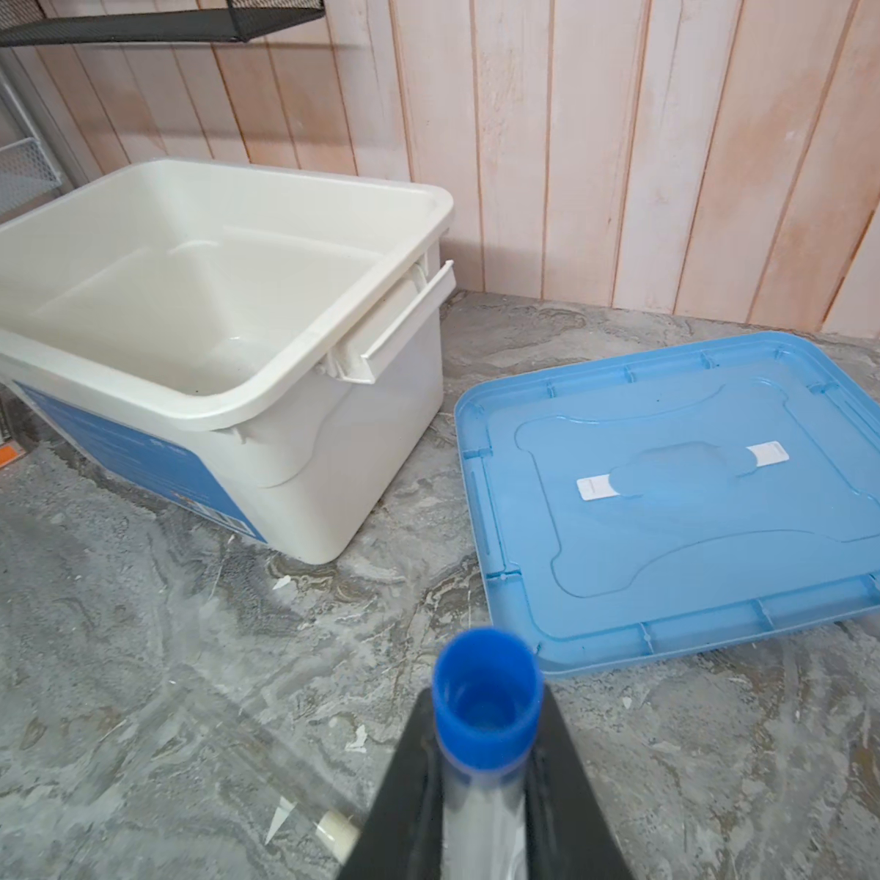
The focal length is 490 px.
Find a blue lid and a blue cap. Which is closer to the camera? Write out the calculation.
Blue lid: at (703, 502), depth ~ 35.9 cm
Blue cap: at (488, 683), depth ~ 7.4 cm
Compare the depths: 7.4 < 35.9
Closer: blue cap
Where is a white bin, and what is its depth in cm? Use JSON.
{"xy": [204, 306], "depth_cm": 51.3}
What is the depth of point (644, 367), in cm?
45.9
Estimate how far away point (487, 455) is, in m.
0.405
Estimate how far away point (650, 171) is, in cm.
44.7
